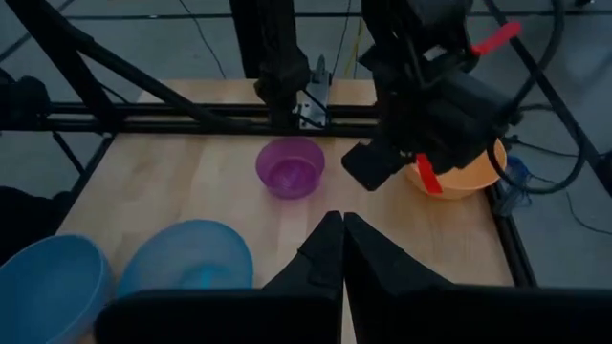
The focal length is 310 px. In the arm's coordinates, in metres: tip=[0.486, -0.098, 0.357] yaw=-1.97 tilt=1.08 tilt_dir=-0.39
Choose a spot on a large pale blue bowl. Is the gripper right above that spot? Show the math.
Large pale blue bowl: at (194, 257)
Spot straight below the gripper: below the image
Gap right in the image ~ -0.189 m
Gap up in the image ~ 0.152 m
Image right, in the arm's axes = (cos(yaw), sin(yaw)) = (cos(-1.97), sin(-1.97)) = (-0.389, -0.921)
Image up, in the arm's axes = (-sin(yaw), cos(yaw)) = (0.921, -0.389)
Move = gap right * image right + gap up * image up = -0.189 * (-0.389, -0.921) + 0.152 * (0.921, -0.389) = (0.214, 0.115) m
Target = tip + move = (0.486, -0.098) + (0.214, 0.115) = (0.700, 0.017) m
Length of the move = sqrt(0.214**2 + 0.115**2) = 0.243 m
Lined up (within 0.02 m)? 0.243 >= 0.02, so no
